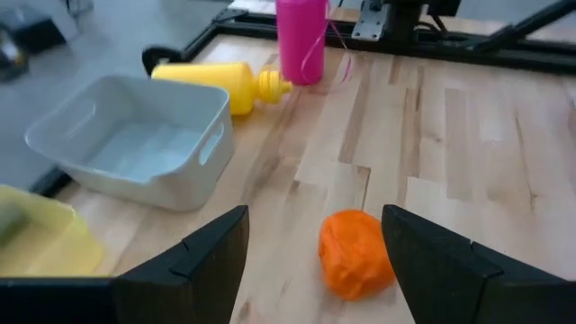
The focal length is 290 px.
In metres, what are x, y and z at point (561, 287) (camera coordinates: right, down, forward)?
(0.041, 0.019, 0.044)

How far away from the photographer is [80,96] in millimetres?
359

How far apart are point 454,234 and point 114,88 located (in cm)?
43.2

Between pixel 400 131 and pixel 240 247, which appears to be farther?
pixel 400 131

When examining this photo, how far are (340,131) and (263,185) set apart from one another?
13.5cm

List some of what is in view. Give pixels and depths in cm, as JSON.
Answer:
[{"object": "grey bin", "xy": [135, 143], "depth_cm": 40.2}]

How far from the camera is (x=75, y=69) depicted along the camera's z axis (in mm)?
2265

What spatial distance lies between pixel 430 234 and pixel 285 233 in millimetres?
240

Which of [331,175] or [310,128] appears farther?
[310,128]

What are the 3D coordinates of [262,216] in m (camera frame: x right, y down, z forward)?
(-0.031, 0.057, 0.323)

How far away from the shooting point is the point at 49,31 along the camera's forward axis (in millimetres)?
2418

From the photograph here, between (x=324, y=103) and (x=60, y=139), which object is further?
(x=324, y=103)

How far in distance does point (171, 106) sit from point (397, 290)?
34.6cm

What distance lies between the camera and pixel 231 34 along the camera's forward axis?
601 millimetres

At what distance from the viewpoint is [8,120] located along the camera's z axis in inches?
74.58

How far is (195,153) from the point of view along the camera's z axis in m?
0.286

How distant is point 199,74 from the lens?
0.400 m

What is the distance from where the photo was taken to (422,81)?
0.471 meters
